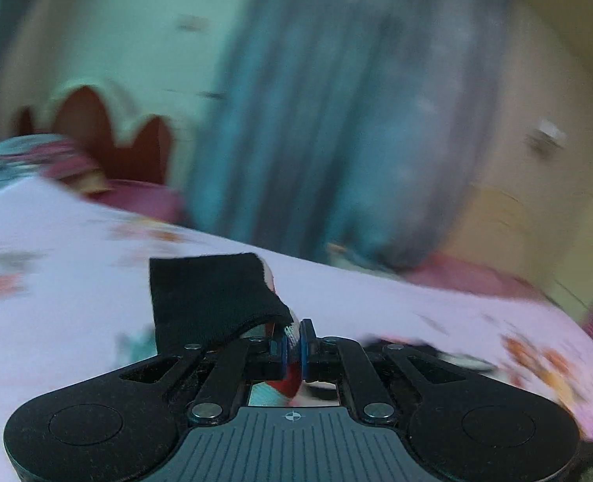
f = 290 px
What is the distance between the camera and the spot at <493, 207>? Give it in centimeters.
Approximately 177.0 centimeters.

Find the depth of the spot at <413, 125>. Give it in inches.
Around 56.5 inches.

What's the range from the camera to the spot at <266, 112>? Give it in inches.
Around 55.6 inches.

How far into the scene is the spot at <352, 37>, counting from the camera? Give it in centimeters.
130.1 centimeters, roughly.

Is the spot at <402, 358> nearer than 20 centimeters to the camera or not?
yes

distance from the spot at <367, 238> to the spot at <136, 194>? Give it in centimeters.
Close to 129.5 centimeters.

